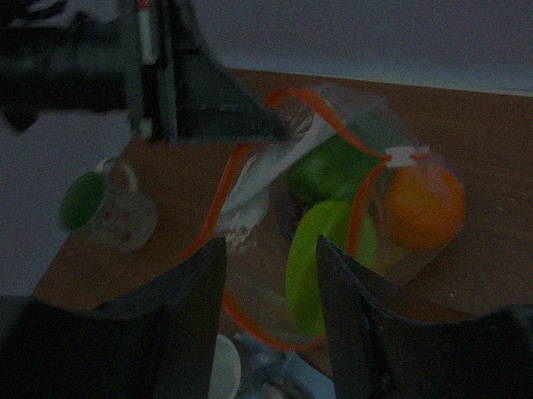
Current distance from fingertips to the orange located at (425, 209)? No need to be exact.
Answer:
15cm
